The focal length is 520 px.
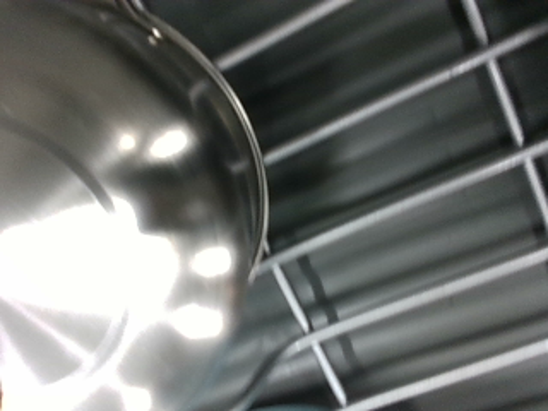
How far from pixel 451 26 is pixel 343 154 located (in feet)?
0.17

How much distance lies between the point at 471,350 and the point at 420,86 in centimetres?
9.7

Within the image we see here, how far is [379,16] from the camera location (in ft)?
0.52

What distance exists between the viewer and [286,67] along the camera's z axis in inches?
6.61

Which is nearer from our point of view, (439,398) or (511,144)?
(511,144)

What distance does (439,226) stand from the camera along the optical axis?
0.18 m

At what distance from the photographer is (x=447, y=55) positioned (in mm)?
161

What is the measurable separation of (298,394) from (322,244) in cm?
6.6

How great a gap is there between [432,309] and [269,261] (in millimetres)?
62

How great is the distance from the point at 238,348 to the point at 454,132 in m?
0.12

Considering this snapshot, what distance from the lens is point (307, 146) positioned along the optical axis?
17.4 centimetres

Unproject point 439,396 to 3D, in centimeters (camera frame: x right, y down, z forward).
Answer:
(5.9, 7.2, 19.8)

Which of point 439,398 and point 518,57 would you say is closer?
point 518,57

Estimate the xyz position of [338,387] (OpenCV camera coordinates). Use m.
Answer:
(0.019, 0.064, 0.184)

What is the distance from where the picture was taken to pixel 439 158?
0.561 ft

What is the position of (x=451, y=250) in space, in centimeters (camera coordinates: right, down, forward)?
(5.8, 1.6, 18.0)

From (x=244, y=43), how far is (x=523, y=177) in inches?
3.88

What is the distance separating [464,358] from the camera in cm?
19.1

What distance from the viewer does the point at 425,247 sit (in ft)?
0.59

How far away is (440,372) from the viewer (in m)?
0.18
